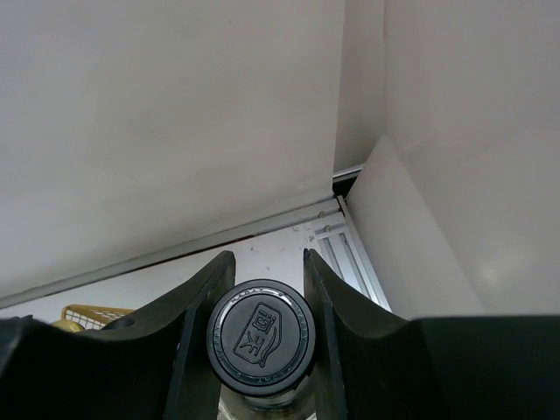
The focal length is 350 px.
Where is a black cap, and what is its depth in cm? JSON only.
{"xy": [261, 327], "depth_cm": 9.7}
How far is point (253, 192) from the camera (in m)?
0.558
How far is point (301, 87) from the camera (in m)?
0.410
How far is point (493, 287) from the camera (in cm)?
33.7
